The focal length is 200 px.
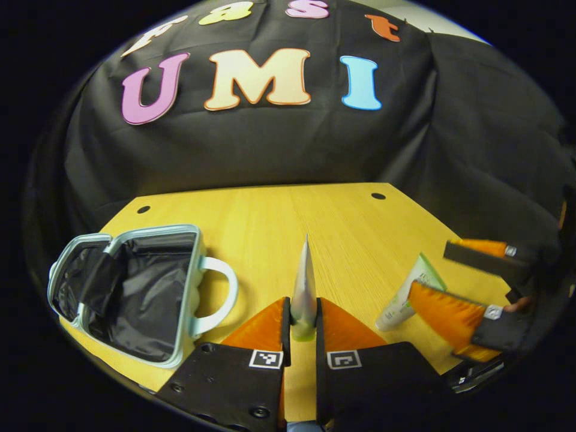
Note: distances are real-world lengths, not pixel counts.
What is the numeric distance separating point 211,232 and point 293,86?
1.847 feet

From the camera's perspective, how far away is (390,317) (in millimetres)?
187

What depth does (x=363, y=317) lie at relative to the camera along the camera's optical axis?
0.248 m

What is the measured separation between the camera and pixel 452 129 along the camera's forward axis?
478 mm

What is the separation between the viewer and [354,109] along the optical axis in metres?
0.560

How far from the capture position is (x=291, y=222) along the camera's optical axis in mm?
494

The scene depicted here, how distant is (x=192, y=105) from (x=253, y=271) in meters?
0.603

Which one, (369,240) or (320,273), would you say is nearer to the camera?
(320,273)

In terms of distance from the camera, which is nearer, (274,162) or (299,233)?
(299,233)

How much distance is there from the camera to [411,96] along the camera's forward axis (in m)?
0.515

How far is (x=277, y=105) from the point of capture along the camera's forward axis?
0.528 metres

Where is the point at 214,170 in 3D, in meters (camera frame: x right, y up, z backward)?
(-0.268, 0.187, -0.641)

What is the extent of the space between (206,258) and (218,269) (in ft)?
0.116

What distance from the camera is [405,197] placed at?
0.667m

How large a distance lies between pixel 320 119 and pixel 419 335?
0.711 meters

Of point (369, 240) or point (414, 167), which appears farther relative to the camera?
point (414, 167)

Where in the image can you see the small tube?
(304, 281)

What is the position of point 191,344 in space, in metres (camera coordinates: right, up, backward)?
(-0.128, -0.180, -0.165)
